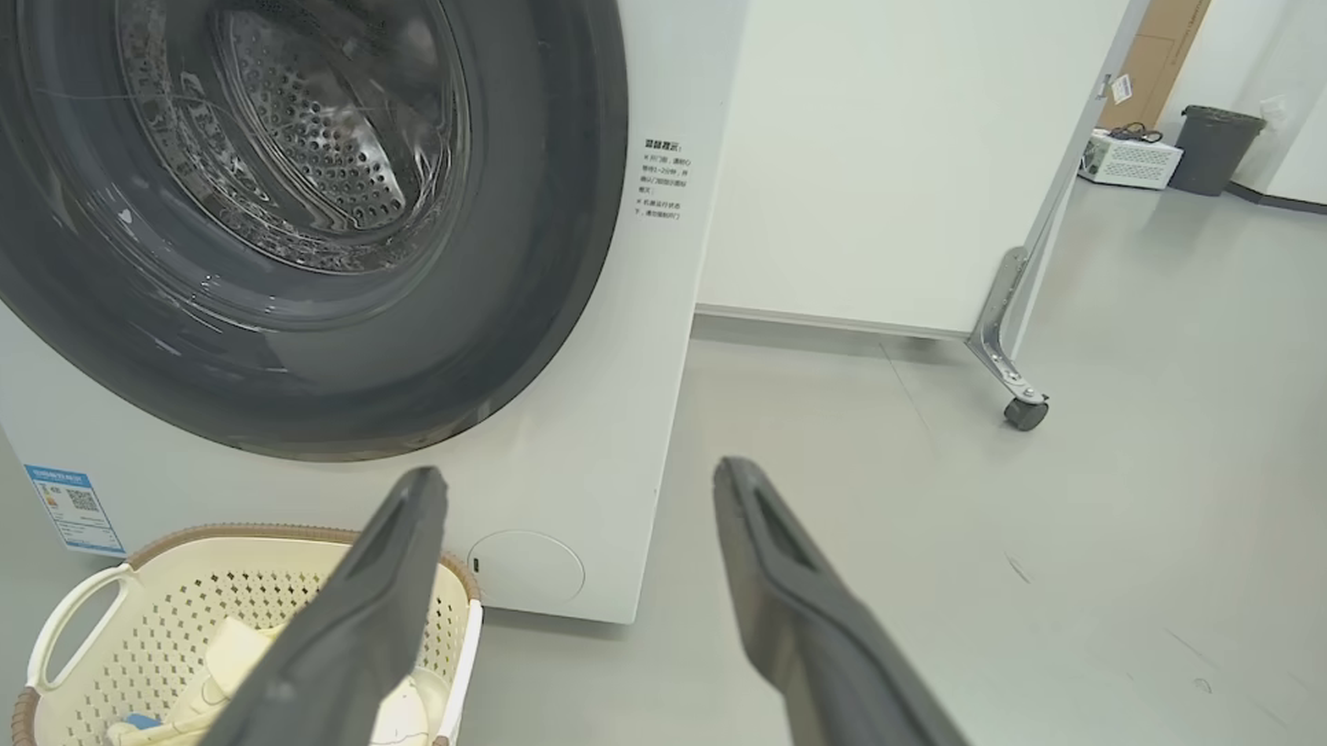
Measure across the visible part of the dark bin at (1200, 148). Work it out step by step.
True size ≈ 25.2 cm
Endpoints: (1176, 143), (1241, 158)
Size in the image = √((1241 − 1176)² + (158 − 143)²) = 67 px
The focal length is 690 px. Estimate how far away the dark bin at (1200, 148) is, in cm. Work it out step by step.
Depth = focal length × true size ÷ size in the image = 690 × 25.2 ÷ 67 = 259.5 cm
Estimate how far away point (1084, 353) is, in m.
1.31
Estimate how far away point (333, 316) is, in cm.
50.3
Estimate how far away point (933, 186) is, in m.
1.04
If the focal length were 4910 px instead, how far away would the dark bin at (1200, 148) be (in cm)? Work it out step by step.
Depth = focal length × true size ÷ size in the image = 4910 × 25.2 ÷ 67 = 1846.7 cm
